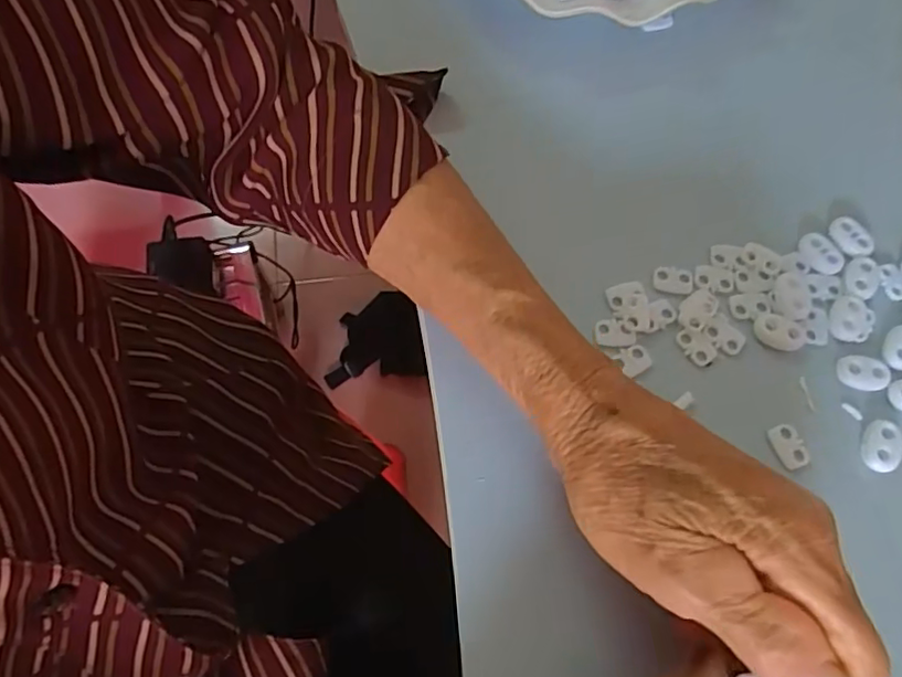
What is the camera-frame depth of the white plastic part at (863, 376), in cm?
27.9
